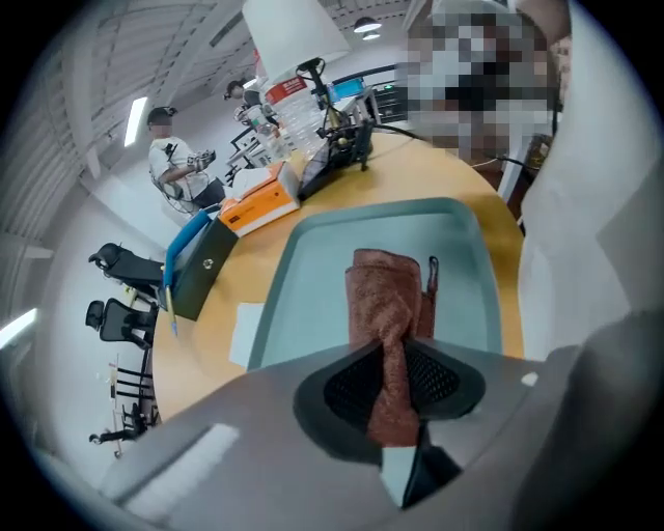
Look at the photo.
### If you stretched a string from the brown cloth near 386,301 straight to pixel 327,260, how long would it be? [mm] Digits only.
106

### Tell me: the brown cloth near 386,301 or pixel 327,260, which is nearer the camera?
brown cloth near 386,301

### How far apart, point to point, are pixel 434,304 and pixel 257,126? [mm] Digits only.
615

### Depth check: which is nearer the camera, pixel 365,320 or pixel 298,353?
pixel 365,320

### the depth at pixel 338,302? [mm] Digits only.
166

